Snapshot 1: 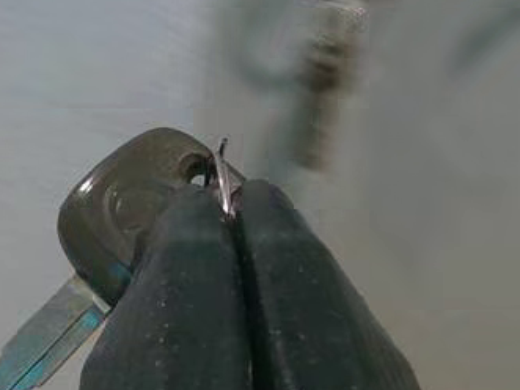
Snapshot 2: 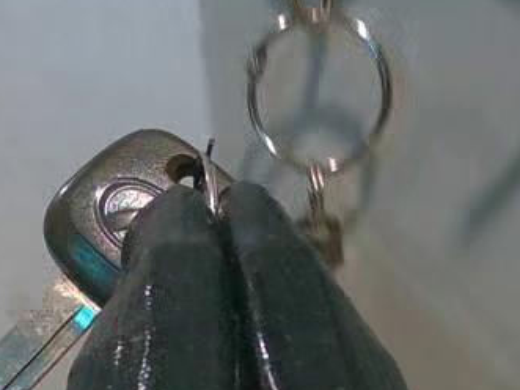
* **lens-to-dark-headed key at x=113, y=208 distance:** 0.11 meters
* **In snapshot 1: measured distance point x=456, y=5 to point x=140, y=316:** 0.15 meters
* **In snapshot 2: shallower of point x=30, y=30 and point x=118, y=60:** point x=118, y=60
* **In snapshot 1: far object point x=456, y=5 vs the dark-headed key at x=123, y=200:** point x=456, y=5
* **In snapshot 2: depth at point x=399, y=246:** 0.16 meters
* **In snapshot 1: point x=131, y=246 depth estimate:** 0.11 meters
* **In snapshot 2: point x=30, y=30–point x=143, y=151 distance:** 0.16 meters
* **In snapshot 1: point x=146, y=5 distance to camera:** 0.24 meters
